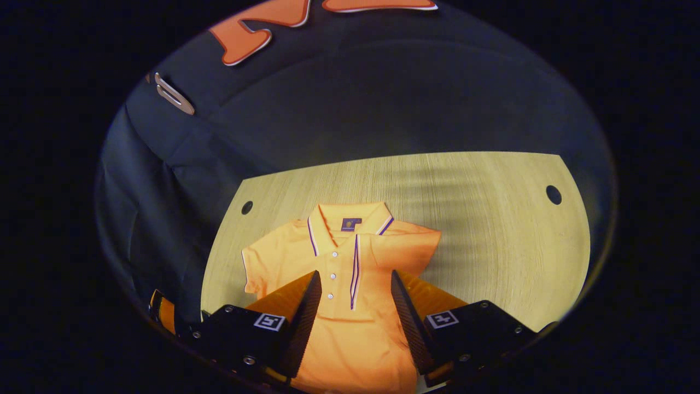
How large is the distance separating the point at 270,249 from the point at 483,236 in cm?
43.2

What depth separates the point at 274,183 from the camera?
520 mm

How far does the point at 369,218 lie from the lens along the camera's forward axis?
0.319 metres

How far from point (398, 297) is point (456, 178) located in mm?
311

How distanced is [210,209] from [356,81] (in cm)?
94.5

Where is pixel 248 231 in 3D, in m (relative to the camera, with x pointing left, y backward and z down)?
(0.293, -0.430, 0.095)

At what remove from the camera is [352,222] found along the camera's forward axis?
1.109ft

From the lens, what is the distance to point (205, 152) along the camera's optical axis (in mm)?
441

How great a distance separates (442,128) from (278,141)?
38.9 cm

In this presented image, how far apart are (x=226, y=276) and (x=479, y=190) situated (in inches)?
26.22

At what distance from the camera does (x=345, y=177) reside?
1.391 ft

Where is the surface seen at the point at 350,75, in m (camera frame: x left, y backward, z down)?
(0.001, -0.216, -0.234)

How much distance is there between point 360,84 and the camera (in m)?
0.231

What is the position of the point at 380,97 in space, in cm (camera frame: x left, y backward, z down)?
(-5.1, -25.0, -20.5)

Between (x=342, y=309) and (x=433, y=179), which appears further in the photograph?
(x=433, y=179)

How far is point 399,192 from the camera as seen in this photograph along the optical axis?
1.143ft

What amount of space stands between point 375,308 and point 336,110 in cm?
40.1

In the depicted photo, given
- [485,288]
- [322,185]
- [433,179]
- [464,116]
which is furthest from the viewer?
[322,185]

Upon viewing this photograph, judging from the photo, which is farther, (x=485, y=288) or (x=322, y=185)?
(x=322, y=185)

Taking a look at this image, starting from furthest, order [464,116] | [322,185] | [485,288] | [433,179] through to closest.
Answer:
[322,185], [433,179], [464,116], [485,288]

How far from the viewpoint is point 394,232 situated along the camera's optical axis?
297 mm

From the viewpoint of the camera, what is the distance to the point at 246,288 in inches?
11.99

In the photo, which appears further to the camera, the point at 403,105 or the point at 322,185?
the point at 322,185
